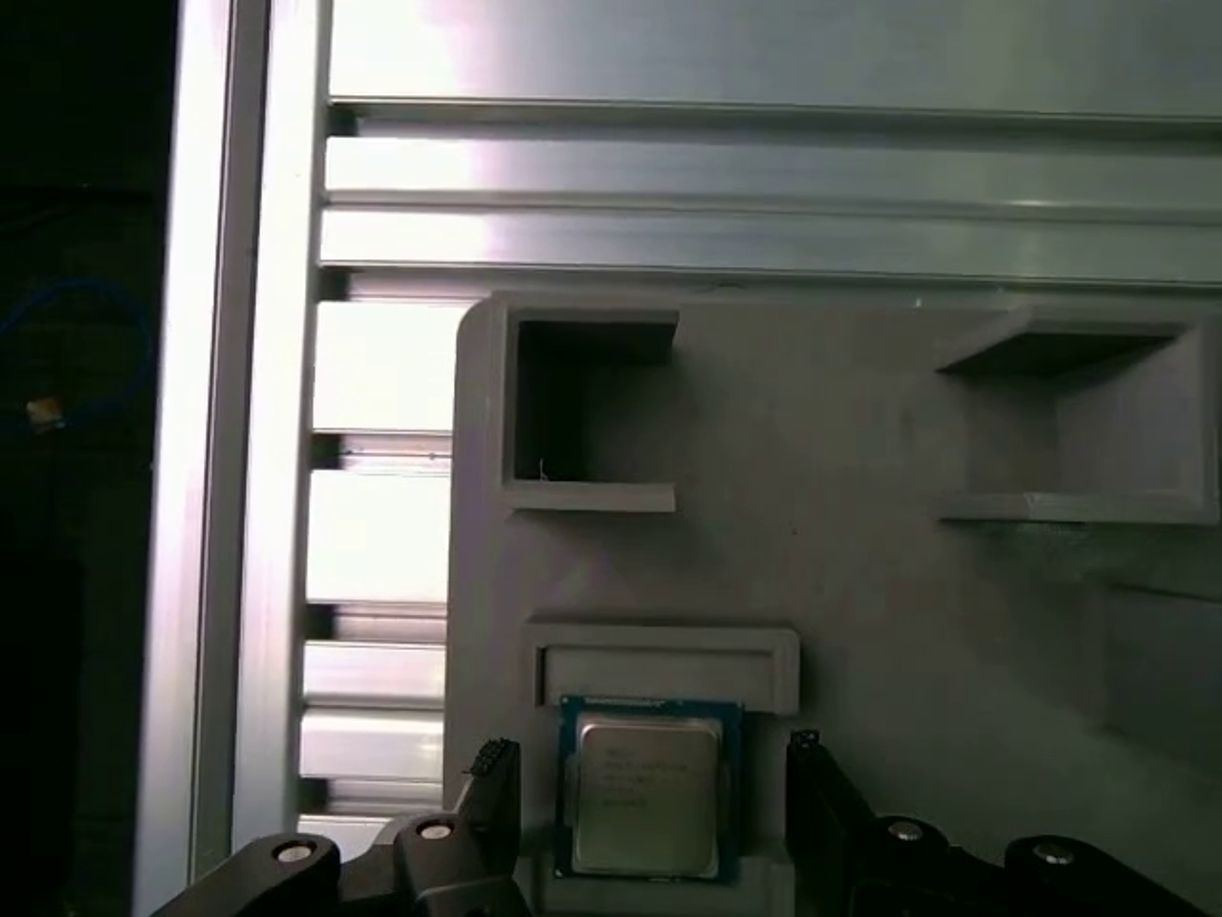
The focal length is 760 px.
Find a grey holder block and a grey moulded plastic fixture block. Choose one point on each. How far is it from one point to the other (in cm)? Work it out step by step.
Grey holder block: pixel (749, 667), depth ≈ 15.7 cm
Grey moulded plastic fixture block: pixel (1089, 405), depth ≈ 15.4 cm
Difference across the image ≈ 8.8 cm
Depth difference = 15.7 - 15.4 = 0.3 cm
Total distance = √(difference across the image² + depth difference²) = √(8.8² + 0.3²) = 8.8 cm
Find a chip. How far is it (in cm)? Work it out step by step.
Pixel: (646, 807)
Edge pixels: (645, 877), (651, 701)
Size in pixels = √((651 - 645)² + (877 - 701)²) = 176 px
True size ≈ 3.5 cm
Distance from the camera = focal length · true size / size in pixels = 760 · 3.5 / 176 = 15.1 cm
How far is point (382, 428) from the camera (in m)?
0.178
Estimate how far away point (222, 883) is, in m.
0.092
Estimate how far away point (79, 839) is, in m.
1.012
